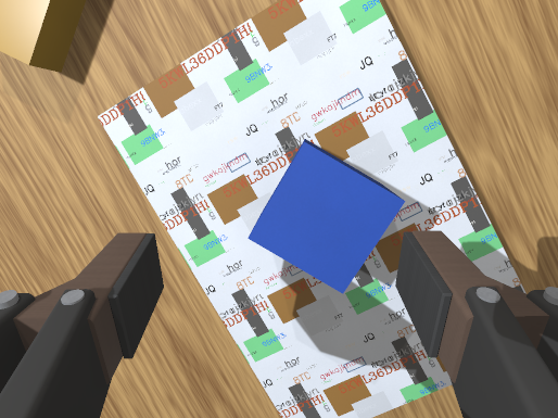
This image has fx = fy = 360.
From where the picture was taken, the book located at x=239, y=153 is about 7 inches away.
The segment joining the book located at x=239, y=153 and the point at x=153, y=122 has a length of 2 inches.
The distance from the point at x=89, y=228 to the cube located at x=325, y=216 is 6 inches.
The real-world distance between the point at x=347, y=390 and the point at x=278, y=323 is approximately 2 inches.
The estimated depth of the cube located at x=325, y=216 from the camera is 5 inches.
